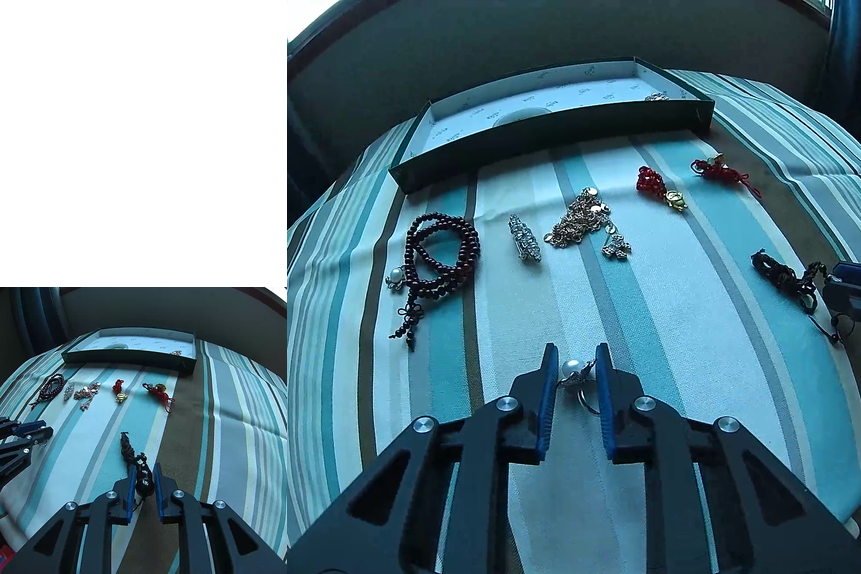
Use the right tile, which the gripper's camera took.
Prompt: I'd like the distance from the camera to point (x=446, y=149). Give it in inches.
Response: Approximately 7.6 in.

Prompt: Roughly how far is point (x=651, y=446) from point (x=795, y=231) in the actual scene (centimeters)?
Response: Approximately 19.0 cm.

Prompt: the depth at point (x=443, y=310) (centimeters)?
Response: Approximately 14.7 cm.

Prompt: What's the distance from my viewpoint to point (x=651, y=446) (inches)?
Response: Approximately 2.4 in.

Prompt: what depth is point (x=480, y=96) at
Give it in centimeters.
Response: Approximately 30.8 cm.

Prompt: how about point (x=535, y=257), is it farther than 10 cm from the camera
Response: Yes.

